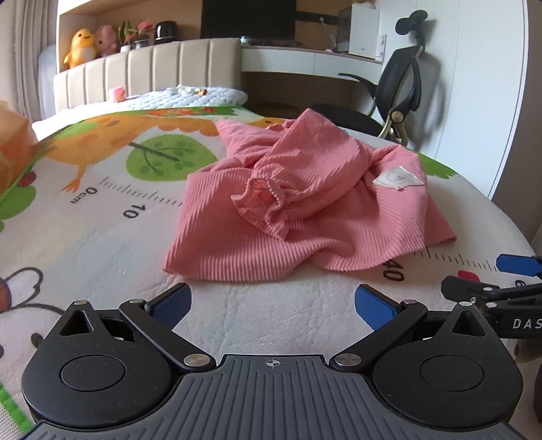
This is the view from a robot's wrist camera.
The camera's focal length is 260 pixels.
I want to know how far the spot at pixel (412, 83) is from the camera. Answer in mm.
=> 822 millimetres
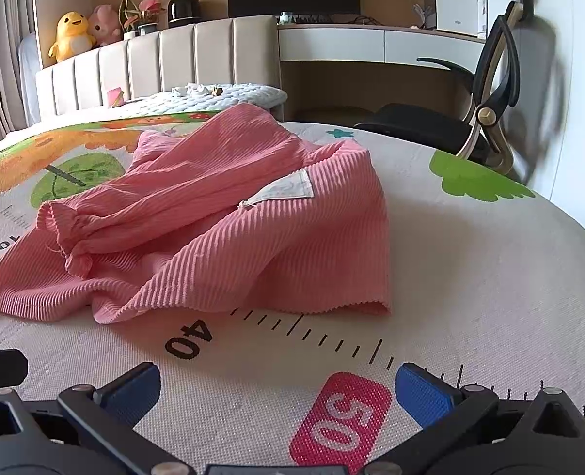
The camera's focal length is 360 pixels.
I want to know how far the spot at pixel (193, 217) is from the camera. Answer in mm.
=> 271 millimetres
